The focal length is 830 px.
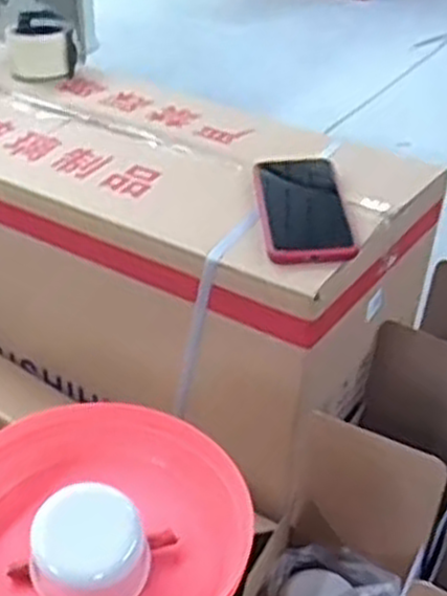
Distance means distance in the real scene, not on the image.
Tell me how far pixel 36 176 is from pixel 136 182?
0.11 metres

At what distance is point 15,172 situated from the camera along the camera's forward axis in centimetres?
88.2

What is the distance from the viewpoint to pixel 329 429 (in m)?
0.77

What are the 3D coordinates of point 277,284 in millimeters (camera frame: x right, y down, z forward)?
(46, -11, 724)

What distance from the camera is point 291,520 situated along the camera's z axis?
0.83 metres

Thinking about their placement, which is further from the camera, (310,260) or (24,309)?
(24,309)

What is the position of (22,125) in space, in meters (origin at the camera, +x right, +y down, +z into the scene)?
(-0.235, -0.201, 0.977)

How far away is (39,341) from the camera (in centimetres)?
97.9

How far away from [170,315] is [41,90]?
1.293 ft

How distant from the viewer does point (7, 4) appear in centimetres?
226.0

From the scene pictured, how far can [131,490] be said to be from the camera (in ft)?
2.18

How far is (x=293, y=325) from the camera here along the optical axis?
2.399ft

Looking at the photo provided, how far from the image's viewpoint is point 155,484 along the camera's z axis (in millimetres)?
669

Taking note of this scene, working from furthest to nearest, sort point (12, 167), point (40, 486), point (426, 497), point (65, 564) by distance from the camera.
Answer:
1. point (12, 167)
2. point (426, 497)
3. point (40, 486)
4. point (65, 564)

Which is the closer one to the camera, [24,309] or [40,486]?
[40,486]

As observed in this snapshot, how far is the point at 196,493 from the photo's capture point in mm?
657

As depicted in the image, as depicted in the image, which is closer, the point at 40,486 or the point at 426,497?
the point at 40,486

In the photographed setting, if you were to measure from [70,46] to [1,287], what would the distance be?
32.9cm

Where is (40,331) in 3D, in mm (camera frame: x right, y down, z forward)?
(-217, 39, 970)

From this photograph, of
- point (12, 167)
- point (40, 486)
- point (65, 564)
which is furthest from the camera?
point (12, 167)

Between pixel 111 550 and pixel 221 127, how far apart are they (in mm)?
558

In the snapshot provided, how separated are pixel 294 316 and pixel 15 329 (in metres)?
0.41

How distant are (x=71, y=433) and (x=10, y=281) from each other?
1.112 ft
